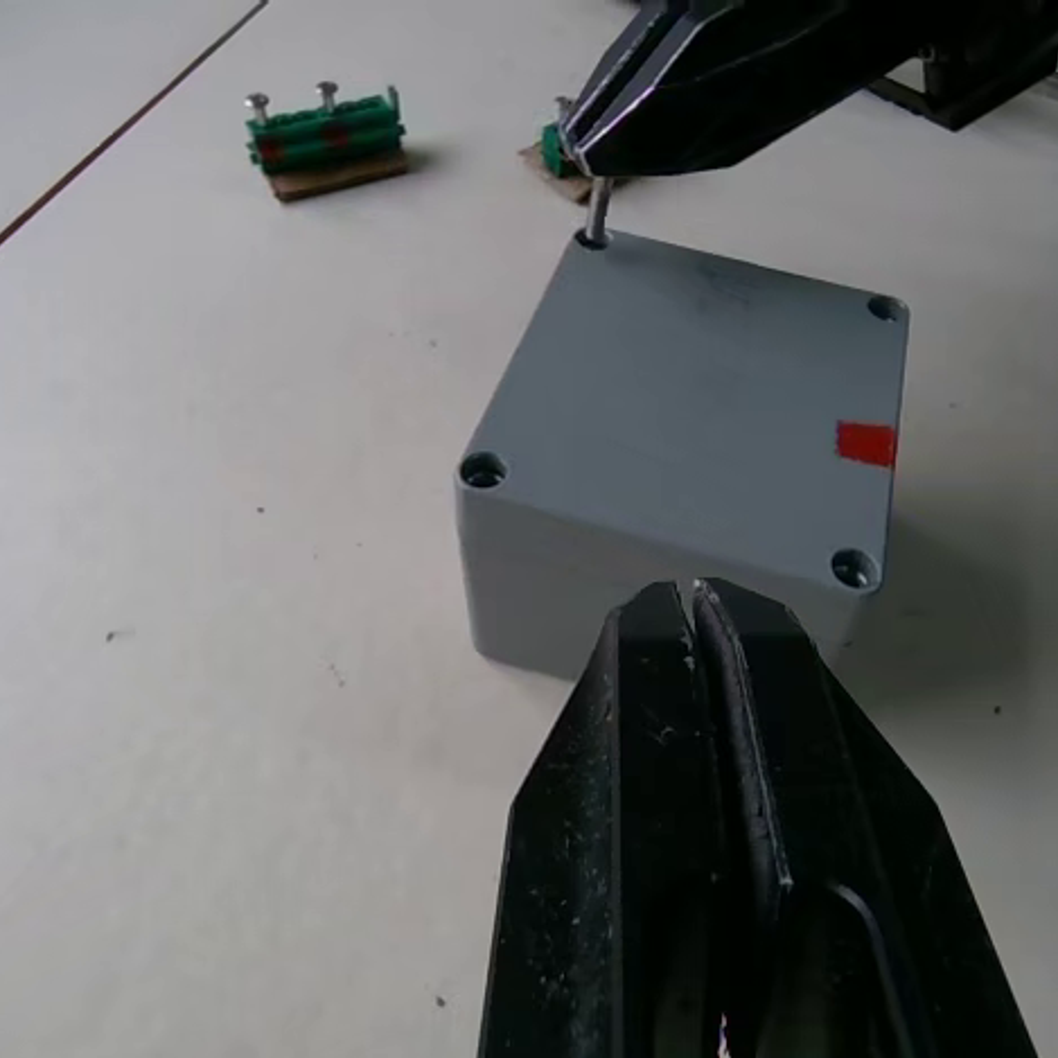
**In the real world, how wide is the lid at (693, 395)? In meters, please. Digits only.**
0.069

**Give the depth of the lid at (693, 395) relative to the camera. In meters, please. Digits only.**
0.159

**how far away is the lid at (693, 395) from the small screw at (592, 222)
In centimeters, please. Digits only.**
4.7

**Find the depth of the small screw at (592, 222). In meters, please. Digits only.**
0.179

